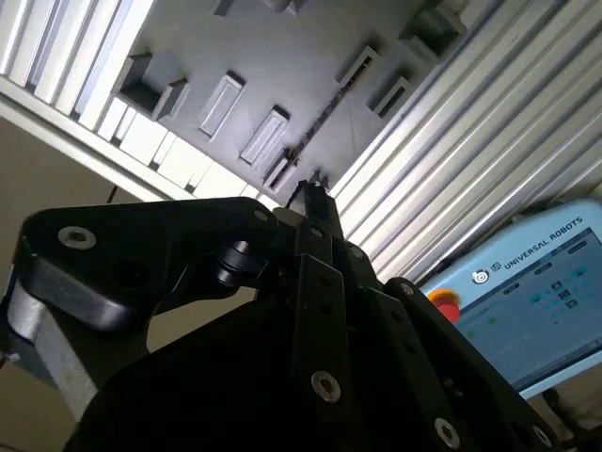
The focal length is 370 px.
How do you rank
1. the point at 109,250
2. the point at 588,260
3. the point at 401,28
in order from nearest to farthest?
the point at 109,250 < the point at 401,28 < the point at 588,260

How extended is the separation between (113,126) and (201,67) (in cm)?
10.3

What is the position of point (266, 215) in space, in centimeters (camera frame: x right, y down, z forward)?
(-1.0, -0.3, 11.4)

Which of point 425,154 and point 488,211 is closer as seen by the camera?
point 425,154

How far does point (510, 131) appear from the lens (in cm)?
33.9

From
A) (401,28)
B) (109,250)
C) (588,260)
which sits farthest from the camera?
(588,260)

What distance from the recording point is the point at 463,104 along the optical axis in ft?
1.077

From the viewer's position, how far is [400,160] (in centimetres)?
35.3

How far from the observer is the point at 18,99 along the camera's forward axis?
0.328m

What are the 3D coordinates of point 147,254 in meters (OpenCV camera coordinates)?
(-0.032, 0.006, 0.077)

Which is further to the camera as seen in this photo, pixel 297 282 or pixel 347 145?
pixel 347 145

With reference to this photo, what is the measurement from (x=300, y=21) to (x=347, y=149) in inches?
4.41

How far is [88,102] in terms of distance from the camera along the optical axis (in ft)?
1.080

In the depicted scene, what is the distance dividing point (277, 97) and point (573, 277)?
34.8 centimetres

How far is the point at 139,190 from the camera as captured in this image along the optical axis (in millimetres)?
368

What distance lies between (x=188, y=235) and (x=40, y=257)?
1.23 inches

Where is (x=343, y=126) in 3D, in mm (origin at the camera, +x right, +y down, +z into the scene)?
(39, -87, 330)

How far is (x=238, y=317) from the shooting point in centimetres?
8.1

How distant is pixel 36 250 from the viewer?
65 mm

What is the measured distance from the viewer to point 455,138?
1.124 ft

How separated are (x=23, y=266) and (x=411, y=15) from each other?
316mm

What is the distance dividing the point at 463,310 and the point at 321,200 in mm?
314

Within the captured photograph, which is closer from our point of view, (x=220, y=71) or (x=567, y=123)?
(x=220, y=71)
